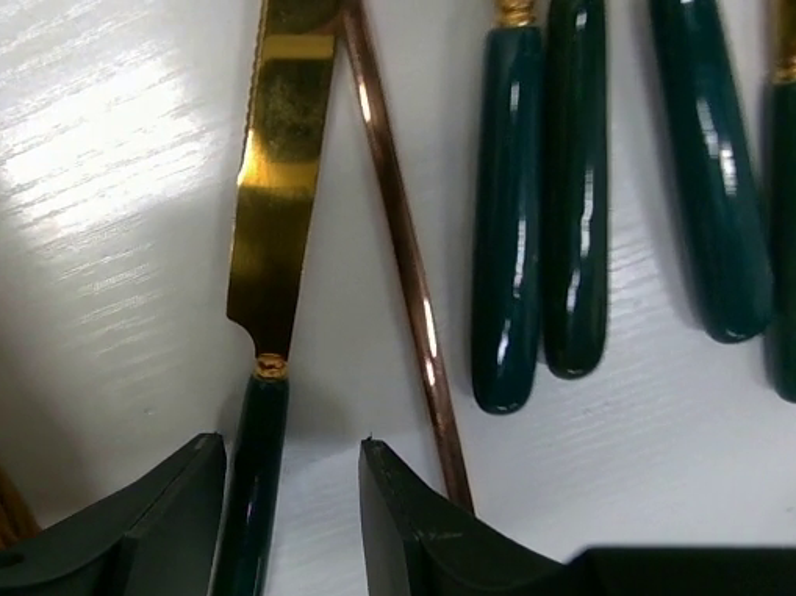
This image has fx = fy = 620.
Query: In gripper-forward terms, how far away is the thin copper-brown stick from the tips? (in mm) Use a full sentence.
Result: The fingertips would come level with the thin copper-brown stick after a forward move of 31 mm.
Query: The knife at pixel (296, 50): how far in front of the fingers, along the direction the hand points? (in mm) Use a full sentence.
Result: The fingertips would come level with the knife at pixel (296, 50) after a forward move of 42 mm.
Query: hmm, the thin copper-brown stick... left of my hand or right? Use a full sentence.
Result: To reach the thin copper-brown stick, the hand has to go right.
